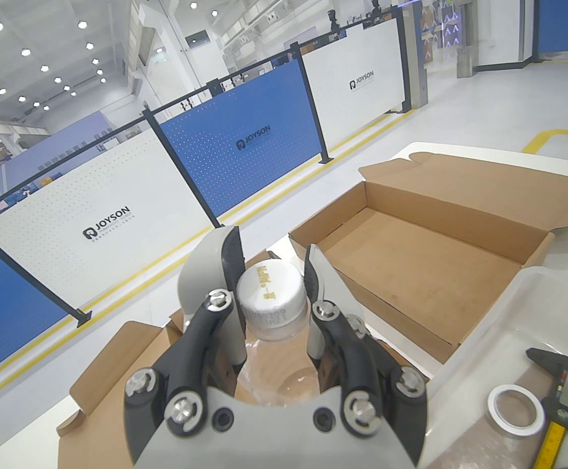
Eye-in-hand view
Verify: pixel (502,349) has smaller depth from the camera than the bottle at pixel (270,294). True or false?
False.

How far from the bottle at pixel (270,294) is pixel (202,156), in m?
About 2.31 metres.

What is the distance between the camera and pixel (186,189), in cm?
About 220 centimetres.

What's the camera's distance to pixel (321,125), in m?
About 2.71 metres.

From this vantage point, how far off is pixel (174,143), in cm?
About 202 centimetres.

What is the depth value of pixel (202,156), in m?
About 2.18 metres.

